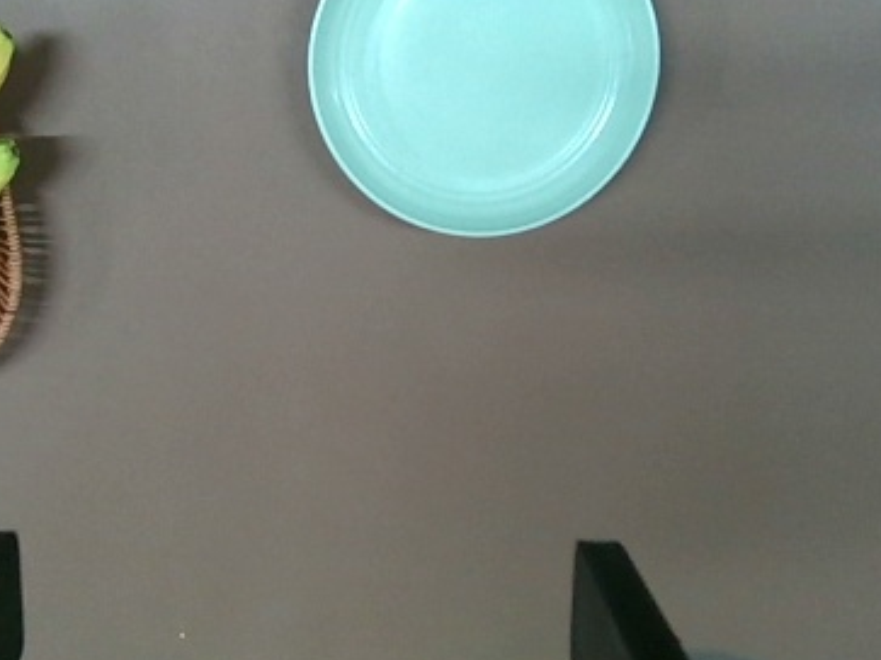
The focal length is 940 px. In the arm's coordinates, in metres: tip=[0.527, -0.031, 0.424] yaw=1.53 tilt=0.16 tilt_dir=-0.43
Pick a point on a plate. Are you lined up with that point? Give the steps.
Plate: at (481, 59)
Going straight down, the gripper lands at: (380, 183)
Gap right in the image ≈ 0.060 m
Gap up in the image ≈ 0.071 m
Image right, in the arm's axes = (cos(yaw), sin(yaw)) = (cos(1.53), sin(1.53)) = (0.041, 0.999)
Image up, in the arm's axes = (-sin(yaw), cos(yaw)) = (-0.999, 0.041)
Move = gap right × image right + gap up × image up = 0.060 × (0.041, 0.999) + 0.071 × (-0.999, 0.041) = (-0.068, 0.063) m
Goal = tip + move = (0.527, -0.031) + (-0.068, 0.063) = (0.459, 0.032) m
Distance to move = √((-0.068)² + 0.063²) = 0.093 m
Lined up (within 0.02 m)? 0.093 ≥ 0.02, so no
